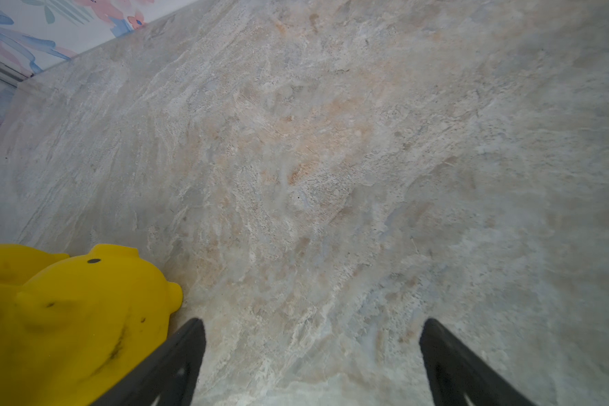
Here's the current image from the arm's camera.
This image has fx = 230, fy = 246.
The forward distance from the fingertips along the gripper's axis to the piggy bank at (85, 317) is 43 millimeters.
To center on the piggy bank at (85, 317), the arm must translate left.
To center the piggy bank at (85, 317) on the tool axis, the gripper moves 158 millimeters left and 50 millimeters down.
